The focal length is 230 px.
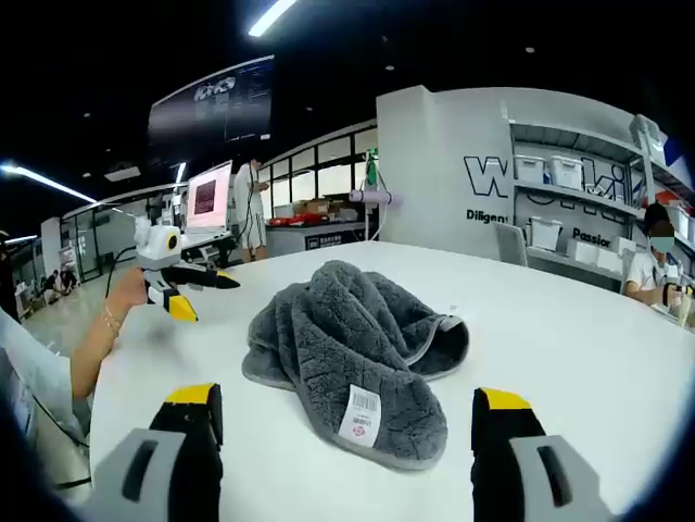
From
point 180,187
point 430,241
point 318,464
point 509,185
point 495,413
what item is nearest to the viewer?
point 495,413

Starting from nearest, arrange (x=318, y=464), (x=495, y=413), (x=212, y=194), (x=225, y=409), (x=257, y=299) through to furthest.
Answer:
(x=495, y=413)
(x=318, y=464)
(x=225, y=409)
(x=257, y=299)
(x=212, y=194)

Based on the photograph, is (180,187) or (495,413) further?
(180,187)

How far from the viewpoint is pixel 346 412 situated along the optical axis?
16.4 cm

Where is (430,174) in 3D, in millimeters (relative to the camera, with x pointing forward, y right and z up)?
(2325, 949, 1220)

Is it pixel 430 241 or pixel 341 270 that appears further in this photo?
pixel 430 241

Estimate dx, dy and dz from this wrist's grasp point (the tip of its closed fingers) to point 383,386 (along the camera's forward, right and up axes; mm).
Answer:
(62, 21, -41)

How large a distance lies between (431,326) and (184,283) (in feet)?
1.330

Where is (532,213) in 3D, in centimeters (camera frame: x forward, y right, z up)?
(170.3, 188.0, 67.9)

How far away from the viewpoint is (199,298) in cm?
47.5

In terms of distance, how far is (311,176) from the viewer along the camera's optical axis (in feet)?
14.705

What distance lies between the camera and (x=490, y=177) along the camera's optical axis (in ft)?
6.377

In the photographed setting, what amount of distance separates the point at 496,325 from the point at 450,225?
7.674 feet

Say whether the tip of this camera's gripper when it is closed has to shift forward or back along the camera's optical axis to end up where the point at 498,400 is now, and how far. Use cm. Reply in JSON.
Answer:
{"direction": "back", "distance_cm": 4.9}

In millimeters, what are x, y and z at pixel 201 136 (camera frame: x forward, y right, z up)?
(559, -514, 502)

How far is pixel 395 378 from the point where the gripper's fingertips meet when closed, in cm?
8.0

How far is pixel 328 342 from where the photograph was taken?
7.81 inches

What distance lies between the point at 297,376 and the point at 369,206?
2.451 metres

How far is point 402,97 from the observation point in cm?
214.4

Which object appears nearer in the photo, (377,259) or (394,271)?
(394,271)

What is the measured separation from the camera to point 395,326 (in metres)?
0.263

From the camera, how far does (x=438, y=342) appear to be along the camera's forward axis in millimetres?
274

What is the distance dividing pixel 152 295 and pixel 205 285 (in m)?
0.120

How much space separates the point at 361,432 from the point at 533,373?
23.8 centimetres

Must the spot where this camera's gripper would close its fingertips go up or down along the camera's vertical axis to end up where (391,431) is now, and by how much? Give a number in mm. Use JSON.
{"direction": "down", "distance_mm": 68}

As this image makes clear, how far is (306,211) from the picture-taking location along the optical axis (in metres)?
2.577

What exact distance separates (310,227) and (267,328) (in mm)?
2139
